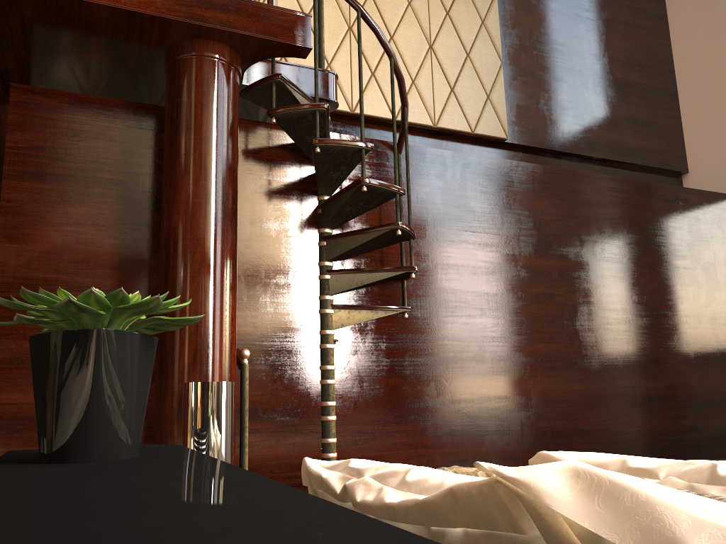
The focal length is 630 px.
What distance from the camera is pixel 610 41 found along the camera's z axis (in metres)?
5.15

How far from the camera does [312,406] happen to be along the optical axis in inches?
115

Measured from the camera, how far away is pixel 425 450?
311 cm

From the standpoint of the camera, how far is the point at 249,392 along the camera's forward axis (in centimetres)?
281

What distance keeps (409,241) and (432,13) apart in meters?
2.14

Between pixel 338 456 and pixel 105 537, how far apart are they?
2.72 meters

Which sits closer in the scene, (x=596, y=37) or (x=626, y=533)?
(x=626, y=533)

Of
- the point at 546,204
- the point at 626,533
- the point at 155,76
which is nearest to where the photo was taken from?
the point at 626,533

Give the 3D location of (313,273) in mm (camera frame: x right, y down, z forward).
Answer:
(-239, 5, 3046)

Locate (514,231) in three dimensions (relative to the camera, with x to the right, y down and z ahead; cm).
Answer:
(87, -23, 360)

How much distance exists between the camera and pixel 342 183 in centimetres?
320

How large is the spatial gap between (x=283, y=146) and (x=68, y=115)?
97cm

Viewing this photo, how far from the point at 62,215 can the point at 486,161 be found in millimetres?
2239

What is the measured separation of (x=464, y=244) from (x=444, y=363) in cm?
66

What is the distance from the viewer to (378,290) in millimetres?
3174

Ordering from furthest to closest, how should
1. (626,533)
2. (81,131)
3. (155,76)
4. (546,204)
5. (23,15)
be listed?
(546,204), (155,76), (81,131), (23,15), (626,533)

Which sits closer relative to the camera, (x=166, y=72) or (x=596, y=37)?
(x=166, y=72)

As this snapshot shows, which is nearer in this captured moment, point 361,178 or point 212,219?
point 212,219

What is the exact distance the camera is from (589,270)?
149 inches

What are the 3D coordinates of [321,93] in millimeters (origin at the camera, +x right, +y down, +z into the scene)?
(-210, -904, 3176)

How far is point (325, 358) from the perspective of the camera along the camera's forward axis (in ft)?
9.73

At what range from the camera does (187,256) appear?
244cm

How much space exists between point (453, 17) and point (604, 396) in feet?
9.06
